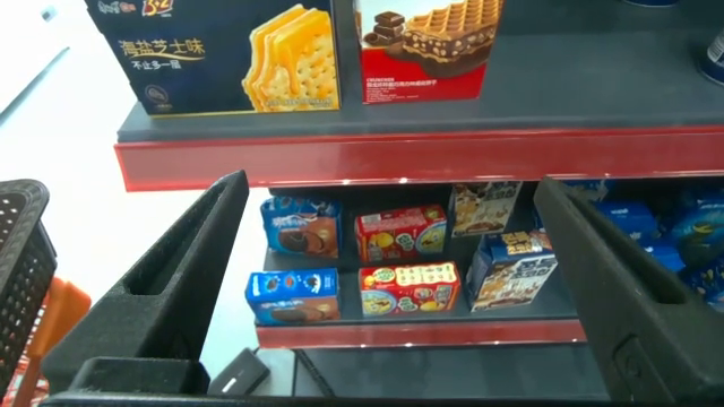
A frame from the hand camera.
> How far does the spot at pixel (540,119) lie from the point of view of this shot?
10.1 in
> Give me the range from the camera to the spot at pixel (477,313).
22.0 in
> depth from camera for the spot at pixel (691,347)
2.7 in
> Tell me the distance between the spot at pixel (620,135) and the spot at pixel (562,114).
1.6 in
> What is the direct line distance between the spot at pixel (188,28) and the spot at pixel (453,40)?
6.7 in
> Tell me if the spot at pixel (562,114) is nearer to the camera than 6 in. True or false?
false
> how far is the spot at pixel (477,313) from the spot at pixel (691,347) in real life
20.4 in
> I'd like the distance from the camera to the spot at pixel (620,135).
9.8 in
